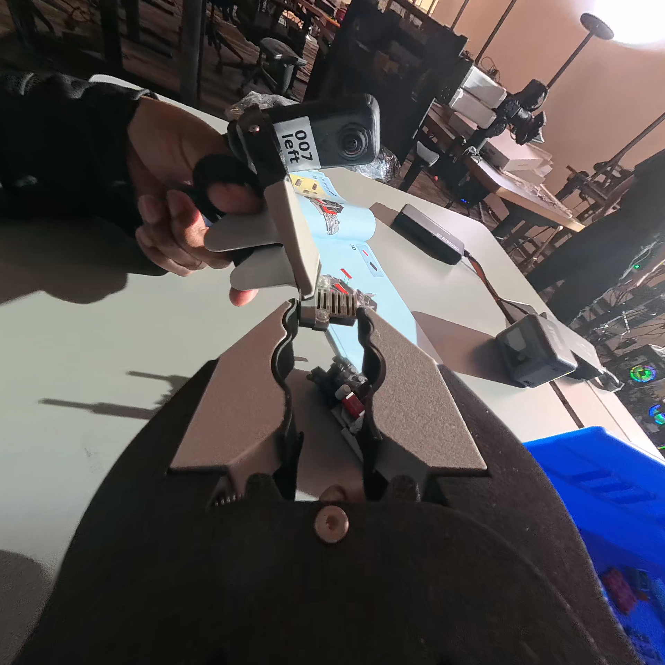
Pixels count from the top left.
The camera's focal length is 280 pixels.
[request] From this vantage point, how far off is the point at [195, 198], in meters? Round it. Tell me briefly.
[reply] About 0.18 m.
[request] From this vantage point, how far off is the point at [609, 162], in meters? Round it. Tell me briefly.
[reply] About 2.19 m.
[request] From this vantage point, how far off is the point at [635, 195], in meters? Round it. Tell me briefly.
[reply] About 1.56 m.
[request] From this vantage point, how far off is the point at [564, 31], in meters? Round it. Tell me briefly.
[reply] About 3.20 m.
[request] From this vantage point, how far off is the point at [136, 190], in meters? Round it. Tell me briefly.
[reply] About 0.20 m.
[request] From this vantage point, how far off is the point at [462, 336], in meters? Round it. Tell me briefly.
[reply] About 0.36 m.
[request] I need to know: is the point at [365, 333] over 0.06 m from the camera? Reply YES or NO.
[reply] YES.
